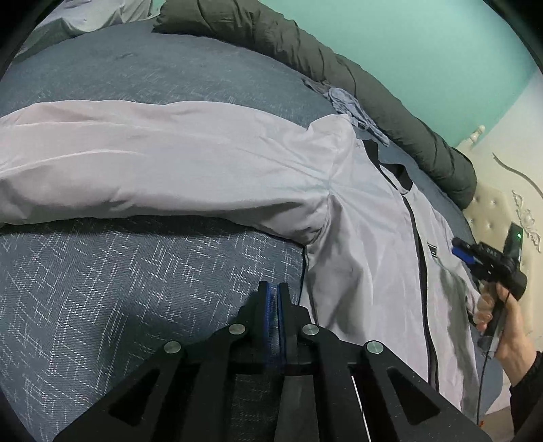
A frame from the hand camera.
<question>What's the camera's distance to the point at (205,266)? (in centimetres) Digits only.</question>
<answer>12.8</answer>
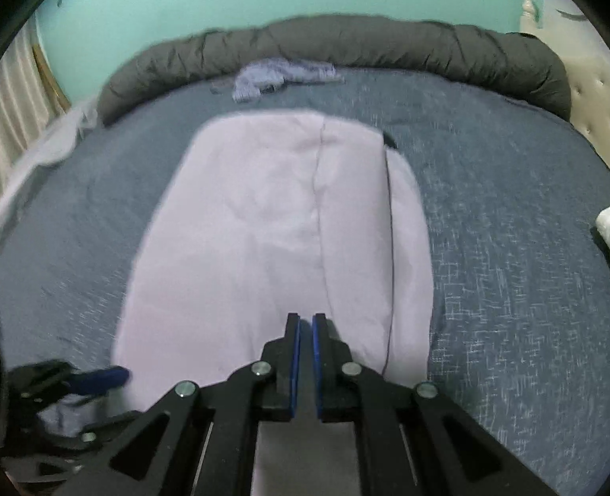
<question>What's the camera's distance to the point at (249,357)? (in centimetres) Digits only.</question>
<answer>11.3</answer>
